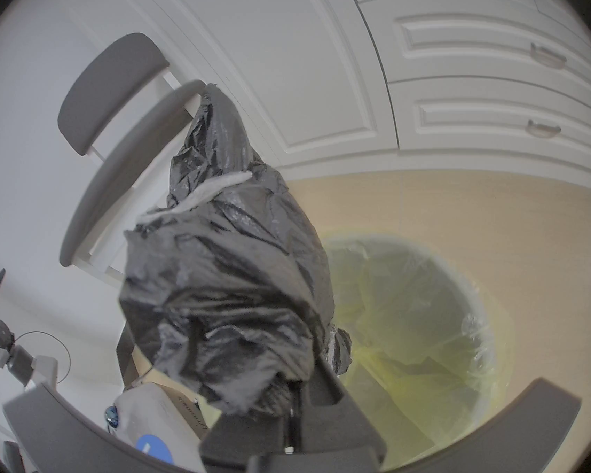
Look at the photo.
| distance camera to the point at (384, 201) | 47 cm |
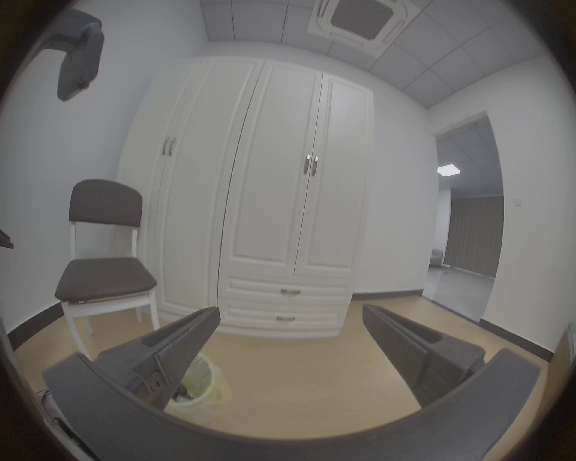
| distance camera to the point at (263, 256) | 80 cm |
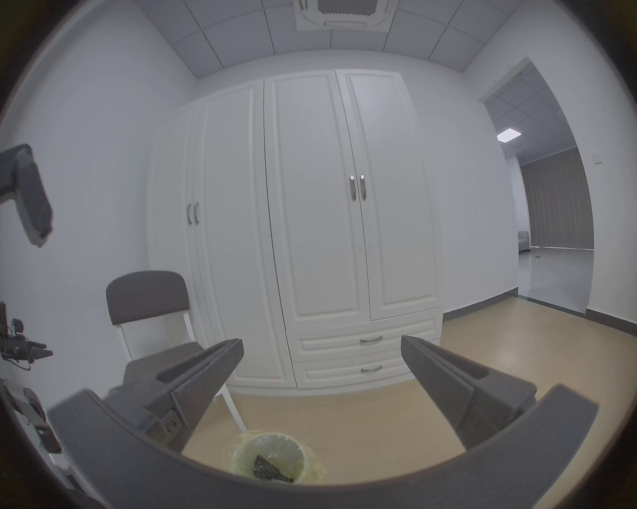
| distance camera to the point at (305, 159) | 71 cm |
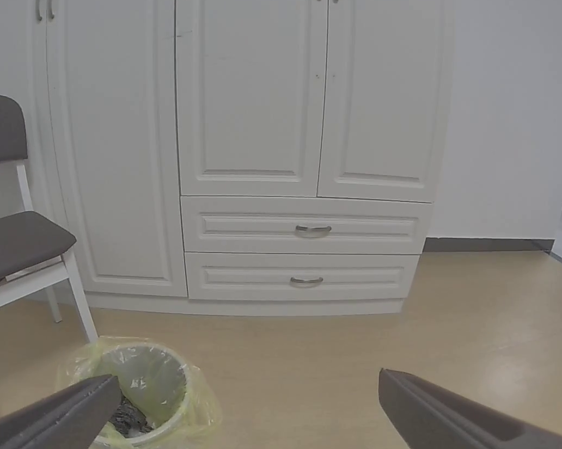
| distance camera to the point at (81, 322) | 56 cm |
